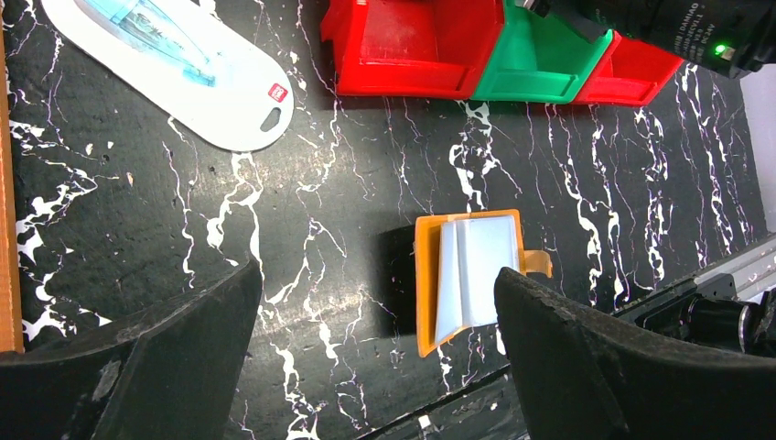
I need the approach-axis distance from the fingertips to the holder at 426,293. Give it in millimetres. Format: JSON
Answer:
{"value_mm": 67}
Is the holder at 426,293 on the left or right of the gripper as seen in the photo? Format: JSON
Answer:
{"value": "right"}
